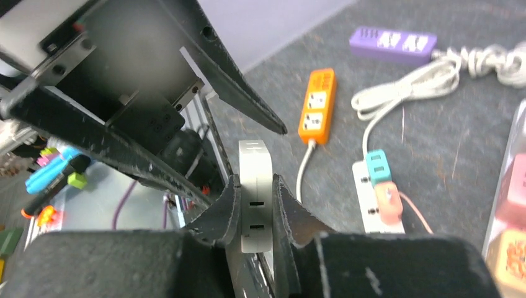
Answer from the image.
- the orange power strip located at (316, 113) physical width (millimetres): 54
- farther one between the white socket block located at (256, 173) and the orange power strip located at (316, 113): orange power strip
